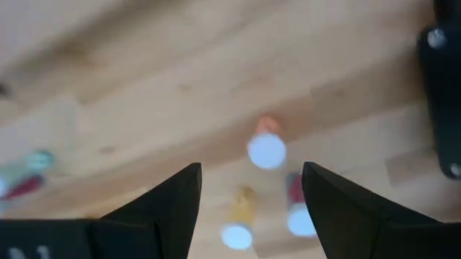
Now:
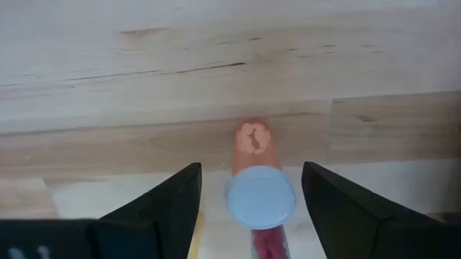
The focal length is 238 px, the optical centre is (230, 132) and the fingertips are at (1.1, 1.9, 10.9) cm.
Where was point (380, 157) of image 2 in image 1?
[360, 115]
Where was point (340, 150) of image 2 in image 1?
[329, 118]
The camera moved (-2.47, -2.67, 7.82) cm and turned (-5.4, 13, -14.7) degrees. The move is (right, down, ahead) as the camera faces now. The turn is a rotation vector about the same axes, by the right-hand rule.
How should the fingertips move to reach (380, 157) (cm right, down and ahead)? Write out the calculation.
Same point in image 1: (360, 115)
Lens distortion: small
Without the rotation = (360, 115) rotated by (5.4, -13, 14.7) degrees = (300, 119)
Disparity in x = 300 - 380 = -80 px
Pixels from centre = 300 - 230 = 70 px
Depth = (focal length * move right - pixels from centre * move ahead) / disparity = (238 * (-2.47) - 70 * 7.82) / (-80) = (-587.86 - 547.4) / (-80) = -1135.26 / (-80) = 14.2 cm
Right of the camera = (x - centre x) * depth / focal length = (380 - 230) * 14.2 / 238 = 8.9 cm
Down from the camera = (y - centre y) * depth / focal length = (157 - 132) * 14.2 / 238 = 1.5 cm
Offset = (right, down, depth) - fingertips = (8.9, 1.5, 14.2) - (1.1, 1.9, 10.9) = (7.8, -0.4, 3.3) cm
Between the fingers? no
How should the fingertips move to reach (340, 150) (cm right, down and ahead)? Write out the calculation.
Same point in image 1: (329, 118)
Lens distortion: small
Without the rotation = (329, 118) rotated by (5.4, -13, 14.7) degrees = (274, 115)
Disparity in x = 274 - 340 = -66 px
Pixels from centre = 274 - 230 = 44 px
Depth = (focal length * move right - pixels from centre * move ahead) / disparity = (238 * (-2.47) - 44 * 7.82) / (-66) = (-587.86 - 344.08) / (-66) = -931.94 / (-66) = 14.1 cm
Right of the camera = (x - centre x) * depth / focal length = (340 - 230) * 14.1 / 238 = 6.5 cm
Down from the camera = (y - centre y) * depth / focal length = (150 - 132) * 14.1 / 238 = 1.1 cm
Offset = (right, down, depth) - fingertips = (6.5, 1.1, 14.1) - (1.1, 1.9, 10.9) = (5.4, -0.8, 3.2) cm
Between the fingers? no
